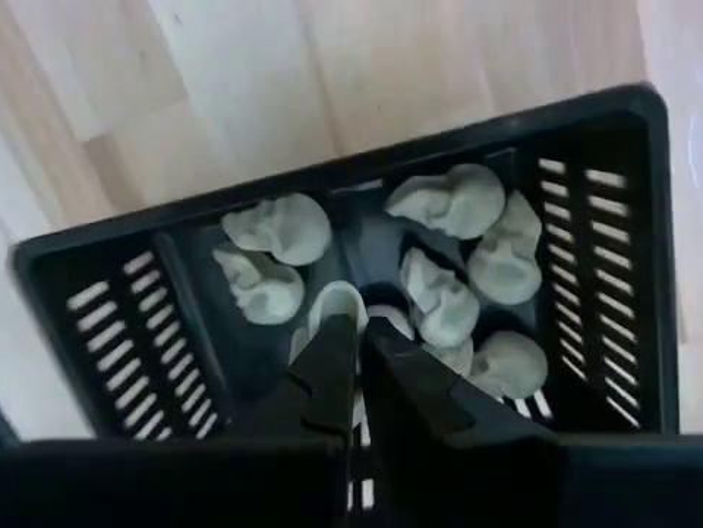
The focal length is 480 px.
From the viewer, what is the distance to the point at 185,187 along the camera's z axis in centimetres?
16.8

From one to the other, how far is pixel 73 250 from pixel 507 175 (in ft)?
0.431

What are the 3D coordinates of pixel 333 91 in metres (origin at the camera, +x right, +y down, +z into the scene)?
(-0.006, -0.055, 0.154)

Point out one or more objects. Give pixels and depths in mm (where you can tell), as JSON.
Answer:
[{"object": "black slotted plastic tray", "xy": [595, 207], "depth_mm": 127}, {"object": "pale beige plastic skull", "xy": [337, 311]}]

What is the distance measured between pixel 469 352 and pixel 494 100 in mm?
83

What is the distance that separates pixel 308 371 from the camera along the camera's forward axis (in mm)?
77

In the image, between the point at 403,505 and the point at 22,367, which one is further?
the point at 22,367

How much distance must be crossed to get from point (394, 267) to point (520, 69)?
7.3 cm

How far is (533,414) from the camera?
0.557ft

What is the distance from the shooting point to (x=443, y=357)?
0.167m

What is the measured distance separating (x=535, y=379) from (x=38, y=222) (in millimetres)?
192

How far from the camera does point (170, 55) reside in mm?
153

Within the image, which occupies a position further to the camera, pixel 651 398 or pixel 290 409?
pixel 651 398

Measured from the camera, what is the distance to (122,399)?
0.471 feet

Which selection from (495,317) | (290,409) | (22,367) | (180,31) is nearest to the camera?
(290,409)

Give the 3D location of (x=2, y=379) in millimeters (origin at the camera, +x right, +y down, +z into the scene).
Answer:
(-158, 52, 205)

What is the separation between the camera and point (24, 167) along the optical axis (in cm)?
17.0

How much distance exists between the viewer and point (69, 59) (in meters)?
0.156
